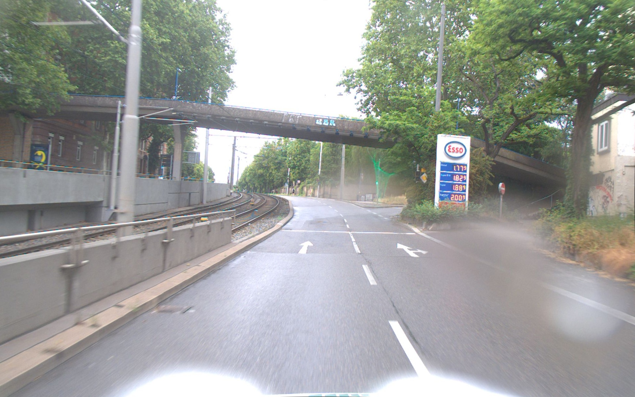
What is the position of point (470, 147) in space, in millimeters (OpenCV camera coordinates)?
(8860, -2765, 32083)

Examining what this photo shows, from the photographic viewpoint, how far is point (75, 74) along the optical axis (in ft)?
150

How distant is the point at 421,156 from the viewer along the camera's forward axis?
31.2m

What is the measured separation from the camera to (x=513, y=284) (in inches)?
408

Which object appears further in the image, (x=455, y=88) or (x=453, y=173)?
(x=455, y=88)

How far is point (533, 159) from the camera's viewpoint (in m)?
41.0

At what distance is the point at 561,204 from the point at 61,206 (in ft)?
68.0

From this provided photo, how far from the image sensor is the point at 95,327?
5.65 m

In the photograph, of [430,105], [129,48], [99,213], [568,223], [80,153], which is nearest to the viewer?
[129,48]

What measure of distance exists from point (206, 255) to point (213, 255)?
0.26 metres

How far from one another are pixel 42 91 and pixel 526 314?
33.3m

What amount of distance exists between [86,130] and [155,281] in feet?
177

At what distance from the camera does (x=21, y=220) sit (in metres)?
20.3

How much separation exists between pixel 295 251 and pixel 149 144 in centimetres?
5263

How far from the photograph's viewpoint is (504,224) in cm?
2916

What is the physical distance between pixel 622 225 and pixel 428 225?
46.8 ft

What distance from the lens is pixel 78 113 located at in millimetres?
38297

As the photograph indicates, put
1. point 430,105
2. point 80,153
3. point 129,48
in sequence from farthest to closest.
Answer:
point 80,153
point 430,105
point 129,48

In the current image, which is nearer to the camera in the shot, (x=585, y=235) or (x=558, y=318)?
(x=558, y=318)

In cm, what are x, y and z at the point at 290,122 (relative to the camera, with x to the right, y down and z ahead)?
(-224, -480, 3703)

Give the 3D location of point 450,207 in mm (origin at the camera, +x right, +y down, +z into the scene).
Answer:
(6404, 566, 26761)

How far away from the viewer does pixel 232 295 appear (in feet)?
27.0

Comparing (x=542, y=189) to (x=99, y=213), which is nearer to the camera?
(x=99, y=213)
